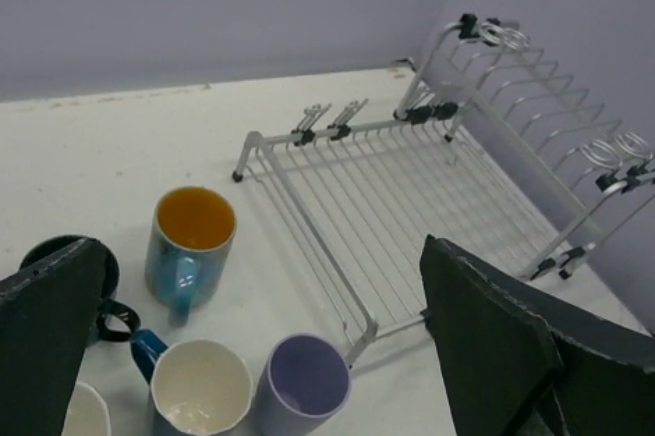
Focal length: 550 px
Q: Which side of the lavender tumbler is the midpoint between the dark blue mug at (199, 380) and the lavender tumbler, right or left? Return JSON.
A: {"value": "left"}
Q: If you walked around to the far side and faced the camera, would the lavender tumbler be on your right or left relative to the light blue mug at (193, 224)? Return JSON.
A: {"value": "left"}
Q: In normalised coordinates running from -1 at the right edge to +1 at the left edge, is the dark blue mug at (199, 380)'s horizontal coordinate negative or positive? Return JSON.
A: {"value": "positive"}
